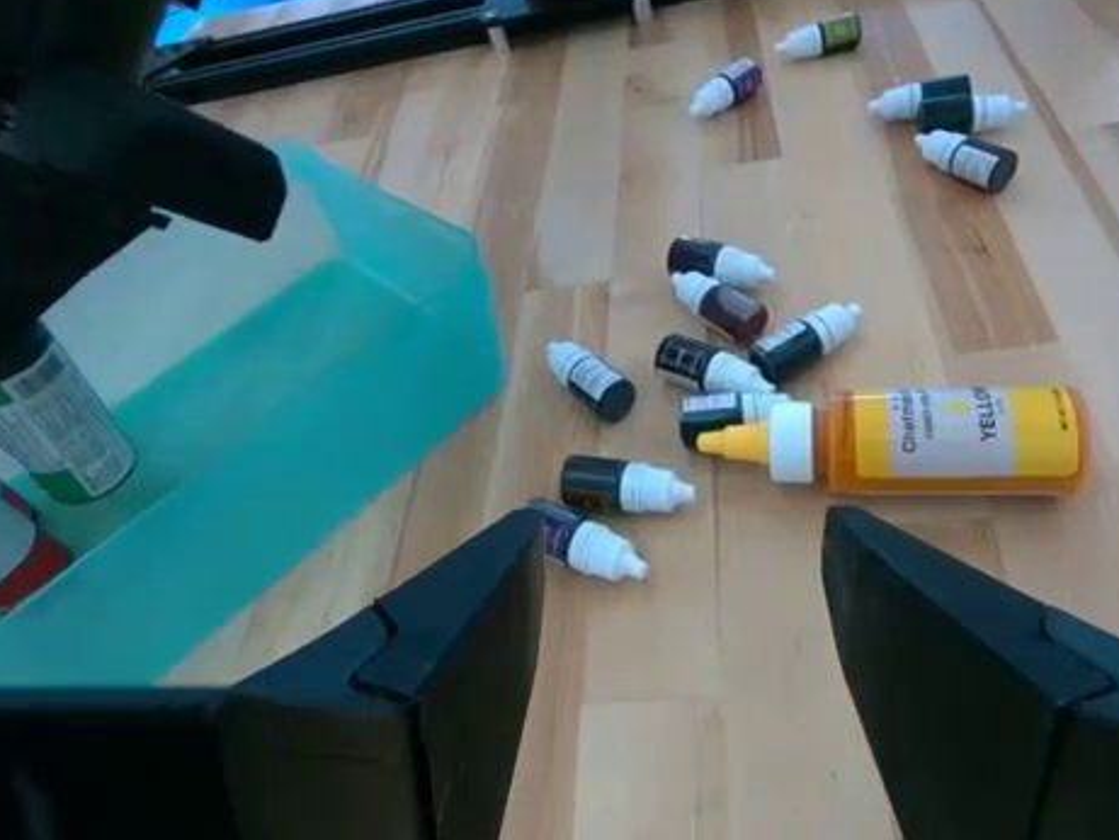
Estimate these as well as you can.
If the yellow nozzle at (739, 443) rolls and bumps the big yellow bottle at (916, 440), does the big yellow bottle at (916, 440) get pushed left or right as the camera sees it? right
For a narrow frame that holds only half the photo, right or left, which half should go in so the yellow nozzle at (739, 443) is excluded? left
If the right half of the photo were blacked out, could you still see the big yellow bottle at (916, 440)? no
